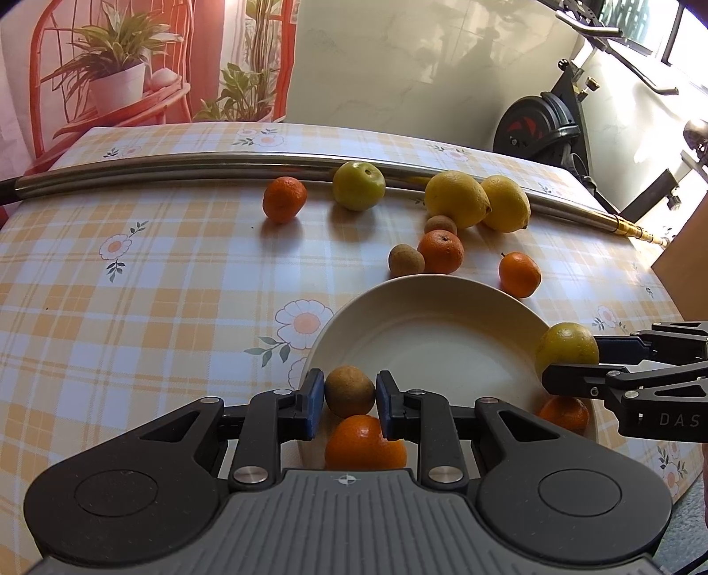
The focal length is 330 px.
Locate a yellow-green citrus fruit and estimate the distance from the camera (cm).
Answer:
(566, 347), 16.7 cm

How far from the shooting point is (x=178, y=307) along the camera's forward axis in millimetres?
206

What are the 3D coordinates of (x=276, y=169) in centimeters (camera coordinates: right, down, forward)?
(-6.9, -12.6, 29.9)

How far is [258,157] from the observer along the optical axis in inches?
11.52

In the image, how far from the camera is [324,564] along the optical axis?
0.125 ft

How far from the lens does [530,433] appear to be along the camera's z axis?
0.074m

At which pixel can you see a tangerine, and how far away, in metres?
(365, 444), 0.128 metres

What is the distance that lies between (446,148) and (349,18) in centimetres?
98.7

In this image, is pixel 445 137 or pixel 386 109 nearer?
pixel 386 109

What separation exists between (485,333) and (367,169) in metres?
0.170

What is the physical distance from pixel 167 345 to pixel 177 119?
72.3 centimetres

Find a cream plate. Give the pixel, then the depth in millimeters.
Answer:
(442,336), 222 millimeters

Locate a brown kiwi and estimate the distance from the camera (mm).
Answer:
(349, 391), 142 mm

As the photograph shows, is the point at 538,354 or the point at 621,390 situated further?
the point at 538,354

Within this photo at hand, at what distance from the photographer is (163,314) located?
20.0 centimetres

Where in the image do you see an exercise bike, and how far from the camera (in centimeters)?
(544, 124), 97.6 centimeters

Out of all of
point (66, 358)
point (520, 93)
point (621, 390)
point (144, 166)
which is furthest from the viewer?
point (520, 93)

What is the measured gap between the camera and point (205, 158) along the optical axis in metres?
0.282

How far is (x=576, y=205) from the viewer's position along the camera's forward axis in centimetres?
37.1

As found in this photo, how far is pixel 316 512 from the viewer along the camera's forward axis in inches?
1.96

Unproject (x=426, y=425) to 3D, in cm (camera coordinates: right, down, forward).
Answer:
(2.1, 3.4, 8.2)

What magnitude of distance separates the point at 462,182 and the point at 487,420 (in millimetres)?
248

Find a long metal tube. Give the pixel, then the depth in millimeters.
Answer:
(177, 166), 278 millimeters
